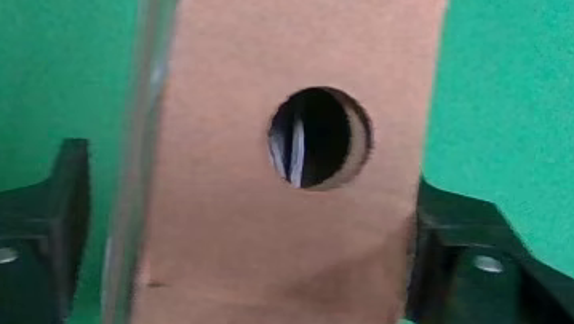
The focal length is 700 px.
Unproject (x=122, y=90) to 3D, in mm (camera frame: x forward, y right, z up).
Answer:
(376, -91, 40)

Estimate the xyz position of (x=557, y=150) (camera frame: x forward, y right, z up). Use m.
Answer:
(0.422, 0.152, 0.007)

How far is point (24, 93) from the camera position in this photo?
367mm

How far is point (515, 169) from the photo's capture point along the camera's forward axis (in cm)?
41.9

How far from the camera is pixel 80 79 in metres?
0.37

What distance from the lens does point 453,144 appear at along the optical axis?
0.41 m

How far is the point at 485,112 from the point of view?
1.358 feet

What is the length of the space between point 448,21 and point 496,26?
0.091 feet

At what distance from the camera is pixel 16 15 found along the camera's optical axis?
36.4cm

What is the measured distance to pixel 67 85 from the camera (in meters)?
0.37

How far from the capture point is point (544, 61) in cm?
41.8

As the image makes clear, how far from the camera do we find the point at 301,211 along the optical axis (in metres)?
0.13

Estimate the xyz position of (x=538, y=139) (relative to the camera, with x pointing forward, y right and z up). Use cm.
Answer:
(42.0, 14.1, 1.3)
